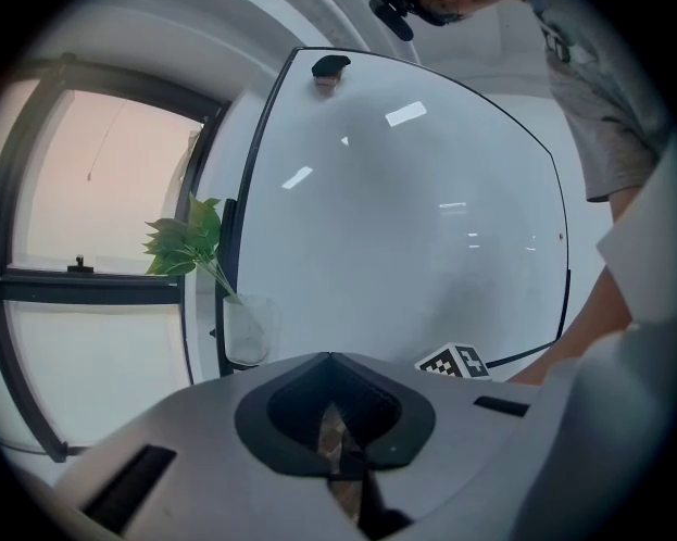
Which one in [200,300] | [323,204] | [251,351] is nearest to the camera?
[251,351]

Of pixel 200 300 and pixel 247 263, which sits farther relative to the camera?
pixel 200 300

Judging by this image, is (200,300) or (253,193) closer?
(253,193)

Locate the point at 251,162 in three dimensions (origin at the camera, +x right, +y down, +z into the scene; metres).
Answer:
(-0.165, -0.208, 0.259)

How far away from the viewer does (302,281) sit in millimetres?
271

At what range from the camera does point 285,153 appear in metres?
0.26

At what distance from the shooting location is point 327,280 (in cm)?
27.2

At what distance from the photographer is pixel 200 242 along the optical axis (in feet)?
0.74

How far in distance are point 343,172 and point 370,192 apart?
0.06 meters

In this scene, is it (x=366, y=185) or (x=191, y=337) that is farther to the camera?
(x=191, y=337)

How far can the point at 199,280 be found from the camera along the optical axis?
0.35m

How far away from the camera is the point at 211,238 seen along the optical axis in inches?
9.39

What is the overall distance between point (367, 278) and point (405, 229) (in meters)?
0.11

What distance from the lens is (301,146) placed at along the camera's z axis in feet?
0.87

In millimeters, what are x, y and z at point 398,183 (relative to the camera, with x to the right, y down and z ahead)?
(112, -163, 277)

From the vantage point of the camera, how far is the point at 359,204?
0.28 meters

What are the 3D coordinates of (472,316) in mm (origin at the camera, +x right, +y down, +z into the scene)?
(230, 79, 232)

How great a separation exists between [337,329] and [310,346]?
0.06 meters

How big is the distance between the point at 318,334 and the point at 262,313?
0.10 meters

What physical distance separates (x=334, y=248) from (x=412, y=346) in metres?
0.23

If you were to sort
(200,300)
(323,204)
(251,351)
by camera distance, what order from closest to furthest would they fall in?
(251,351) → (323,204) → (200,300)

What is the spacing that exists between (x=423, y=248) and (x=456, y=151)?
0.718ft

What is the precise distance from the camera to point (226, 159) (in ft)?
1.19
